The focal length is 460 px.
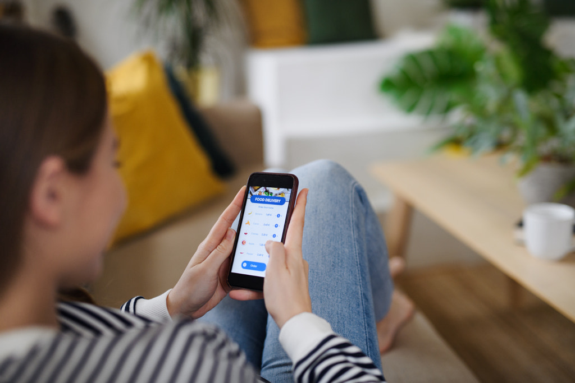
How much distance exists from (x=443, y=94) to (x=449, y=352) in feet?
5.25

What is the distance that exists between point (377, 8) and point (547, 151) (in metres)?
2.17

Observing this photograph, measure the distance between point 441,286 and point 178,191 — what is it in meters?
0.95

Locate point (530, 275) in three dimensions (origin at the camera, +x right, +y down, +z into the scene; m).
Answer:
(0.43, 0.15, 0.81)

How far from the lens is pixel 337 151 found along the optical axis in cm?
212

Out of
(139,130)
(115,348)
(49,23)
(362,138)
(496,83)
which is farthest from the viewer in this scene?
(49,23)

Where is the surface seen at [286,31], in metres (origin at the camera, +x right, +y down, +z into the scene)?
(0.00, -0.94, 2.71)

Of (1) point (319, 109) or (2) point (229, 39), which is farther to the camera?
(2) point (229, 39)

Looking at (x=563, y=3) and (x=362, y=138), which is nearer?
(x=362, y=138)

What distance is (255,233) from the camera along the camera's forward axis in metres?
0.59

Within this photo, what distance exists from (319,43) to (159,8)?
2.89 feet

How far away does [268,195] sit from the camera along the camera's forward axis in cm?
60

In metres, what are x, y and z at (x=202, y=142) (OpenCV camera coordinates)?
(-0.29, -0.17, 1.56)

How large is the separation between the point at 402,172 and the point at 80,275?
3.66ft

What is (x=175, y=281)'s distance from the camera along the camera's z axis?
2.04 ft

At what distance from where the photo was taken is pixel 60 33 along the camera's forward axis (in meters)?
0.44

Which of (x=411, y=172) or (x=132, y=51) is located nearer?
(x=411, y=172)

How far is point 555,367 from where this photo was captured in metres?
1.02

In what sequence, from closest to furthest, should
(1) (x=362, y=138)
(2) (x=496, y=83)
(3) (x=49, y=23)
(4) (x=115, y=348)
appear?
1. (4) (x=115, y=348)
2. (2) (x=496, y=83)
3. (1) (x=362, y=138)
4. (3) (x=49, y=23)

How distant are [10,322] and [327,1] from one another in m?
2.55

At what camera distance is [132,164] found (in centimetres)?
120

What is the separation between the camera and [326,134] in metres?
2.11

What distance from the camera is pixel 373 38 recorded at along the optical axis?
2.71 m
